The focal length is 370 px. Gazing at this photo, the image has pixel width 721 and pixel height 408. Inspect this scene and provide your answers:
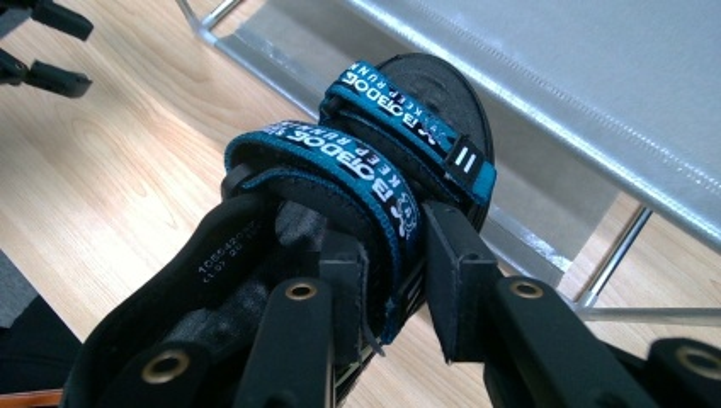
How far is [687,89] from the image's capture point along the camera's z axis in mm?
170

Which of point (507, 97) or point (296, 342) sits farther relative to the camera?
point (507, 97)

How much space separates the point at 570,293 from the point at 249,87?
0.373 m

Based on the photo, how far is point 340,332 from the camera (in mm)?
75

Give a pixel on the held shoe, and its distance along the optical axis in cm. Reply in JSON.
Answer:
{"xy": [340, 221], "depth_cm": 8.9}

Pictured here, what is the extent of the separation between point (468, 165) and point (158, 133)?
363mm

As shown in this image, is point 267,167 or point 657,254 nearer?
point 267,167

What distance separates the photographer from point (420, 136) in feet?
0.370

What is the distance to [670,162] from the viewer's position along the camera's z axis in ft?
0.520

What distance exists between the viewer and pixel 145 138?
0.380 m

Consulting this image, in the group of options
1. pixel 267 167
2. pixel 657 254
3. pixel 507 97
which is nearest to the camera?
pixel 267 167

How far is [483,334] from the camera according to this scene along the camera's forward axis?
0.248ft

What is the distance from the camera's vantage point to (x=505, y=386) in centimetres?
6.5

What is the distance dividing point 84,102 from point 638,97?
485 mm

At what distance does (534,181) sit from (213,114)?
0.331 meters

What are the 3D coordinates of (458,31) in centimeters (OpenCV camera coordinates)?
(4.9, -8.5, 18.2)

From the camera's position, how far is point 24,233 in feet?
1.167

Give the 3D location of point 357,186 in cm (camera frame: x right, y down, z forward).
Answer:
(0.0, -0.4, 8.7)
